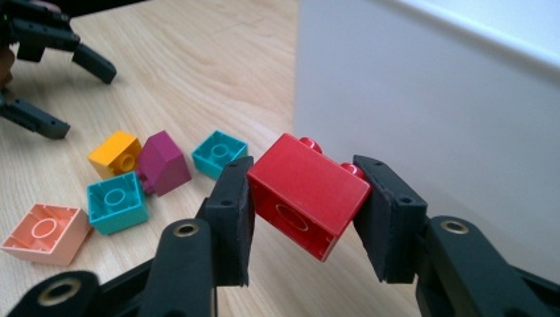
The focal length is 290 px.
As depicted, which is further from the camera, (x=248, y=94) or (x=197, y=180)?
(x=248, y=94)

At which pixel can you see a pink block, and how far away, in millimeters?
(44, 233), 181 millimeters

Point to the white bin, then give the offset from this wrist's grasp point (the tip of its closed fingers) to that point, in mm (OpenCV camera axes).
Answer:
(428, 124), offset (55, -21, 9)

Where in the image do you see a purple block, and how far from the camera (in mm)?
(164, 163), 201 mm

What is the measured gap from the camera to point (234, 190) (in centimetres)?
8.0

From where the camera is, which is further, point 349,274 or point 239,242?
point 349,274

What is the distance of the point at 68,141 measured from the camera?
0.252 meters

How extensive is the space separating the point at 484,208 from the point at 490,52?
0.211ft

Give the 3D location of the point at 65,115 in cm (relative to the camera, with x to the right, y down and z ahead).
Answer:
(-20.6, -4.1, 27.4)

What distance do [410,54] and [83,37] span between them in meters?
0.417

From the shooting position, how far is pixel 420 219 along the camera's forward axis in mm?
72

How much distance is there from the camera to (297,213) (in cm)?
8.6

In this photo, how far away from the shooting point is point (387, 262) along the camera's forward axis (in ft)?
0.250

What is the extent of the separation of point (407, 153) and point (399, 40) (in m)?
0.054

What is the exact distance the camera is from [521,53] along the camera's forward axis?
0.083 meters

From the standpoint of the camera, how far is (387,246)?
2.95 inches

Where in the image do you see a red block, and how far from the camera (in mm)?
(307, 196), 84 mm

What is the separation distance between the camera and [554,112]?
84 millimetres

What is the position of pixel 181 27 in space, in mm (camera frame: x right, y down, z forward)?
(-137, -183, 399)

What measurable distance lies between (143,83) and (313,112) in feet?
0.701

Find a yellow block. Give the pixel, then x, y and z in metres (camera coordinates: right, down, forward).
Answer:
(115, 153), at (-0.118, -0.003, 0.206)

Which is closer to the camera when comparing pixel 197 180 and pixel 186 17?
pixel 197 180
